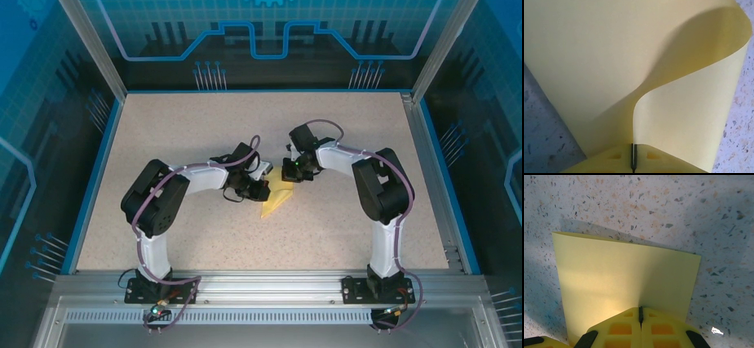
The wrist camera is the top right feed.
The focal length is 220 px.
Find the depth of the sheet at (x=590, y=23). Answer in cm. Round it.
8 centimetres
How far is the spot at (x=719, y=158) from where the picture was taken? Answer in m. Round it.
0.13 metres
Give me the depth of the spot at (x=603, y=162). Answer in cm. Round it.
7 centimetres
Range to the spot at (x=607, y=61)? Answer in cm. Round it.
9 centimetres
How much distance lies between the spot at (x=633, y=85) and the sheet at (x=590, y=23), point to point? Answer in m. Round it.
0.03 metres
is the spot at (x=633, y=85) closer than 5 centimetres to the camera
no
